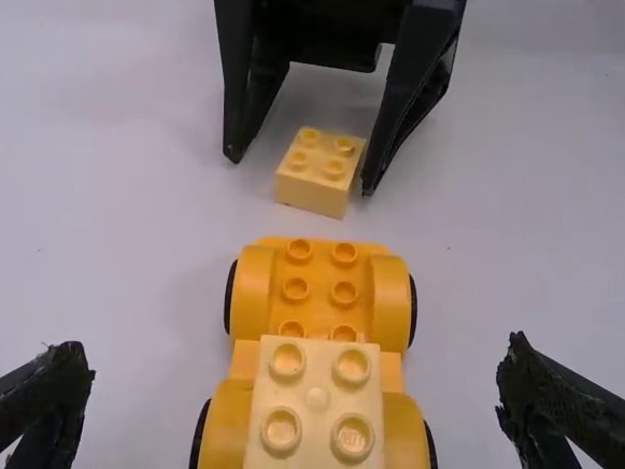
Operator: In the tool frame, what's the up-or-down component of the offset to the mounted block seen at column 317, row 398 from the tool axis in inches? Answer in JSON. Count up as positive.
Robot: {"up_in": -0.4}
